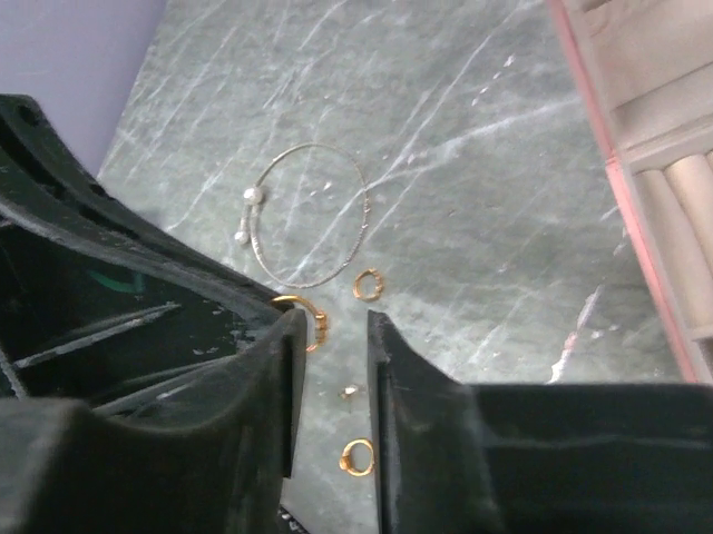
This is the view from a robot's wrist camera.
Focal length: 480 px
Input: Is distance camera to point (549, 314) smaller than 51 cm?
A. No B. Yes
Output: B
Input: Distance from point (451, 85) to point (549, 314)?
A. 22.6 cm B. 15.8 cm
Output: B
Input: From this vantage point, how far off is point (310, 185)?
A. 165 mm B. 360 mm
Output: B
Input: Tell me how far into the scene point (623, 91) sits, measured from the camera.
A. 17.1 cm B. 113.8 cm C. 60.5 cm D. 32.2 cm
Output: A
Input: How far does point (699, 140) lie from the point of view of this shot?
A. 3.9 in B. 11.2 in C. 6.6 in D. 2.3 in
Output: C
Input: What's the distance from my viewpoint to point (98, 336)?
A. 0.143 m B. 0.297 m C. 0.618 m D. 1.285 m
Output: A
